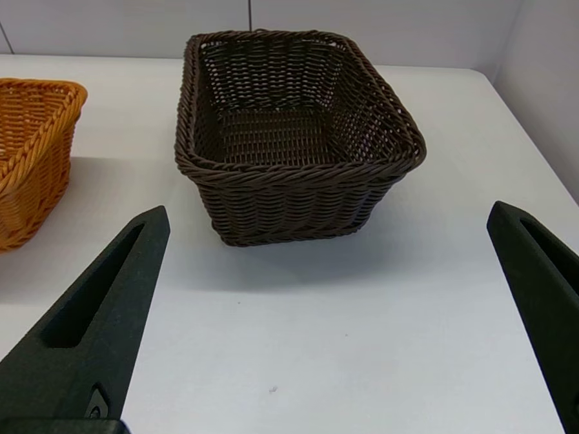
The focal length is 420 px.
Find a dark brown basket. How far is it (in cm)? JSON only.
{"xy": [301, 140], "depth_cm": 50.2}
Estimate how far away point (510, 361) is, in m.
0.29
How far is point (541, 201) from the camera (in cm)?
42.7
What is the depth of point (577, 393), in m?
0.08
